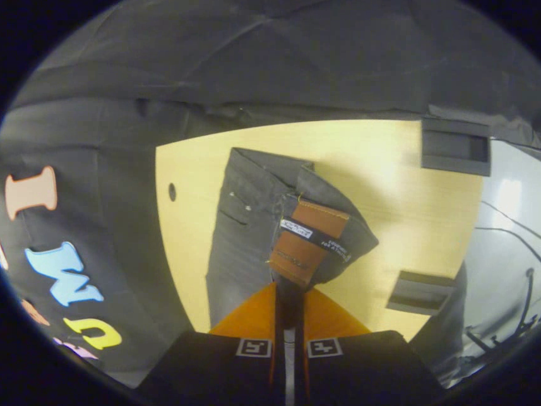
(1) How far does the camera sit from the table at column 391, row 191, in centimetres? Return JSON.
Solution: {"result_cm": 17.9}
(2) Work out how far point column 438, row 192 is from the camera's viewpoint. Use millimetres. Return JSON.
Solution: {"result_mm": 146}
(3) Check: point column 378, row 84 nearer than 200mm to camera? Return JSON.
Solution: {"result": false}
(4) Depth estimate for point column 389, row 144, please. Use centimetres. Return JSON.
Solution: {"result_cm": 17.0}
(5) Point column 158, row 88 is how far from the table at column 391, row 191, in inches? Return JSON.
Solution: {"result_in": 25.6}
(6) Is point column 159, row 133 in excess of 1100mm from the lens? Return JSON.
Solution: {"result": false}
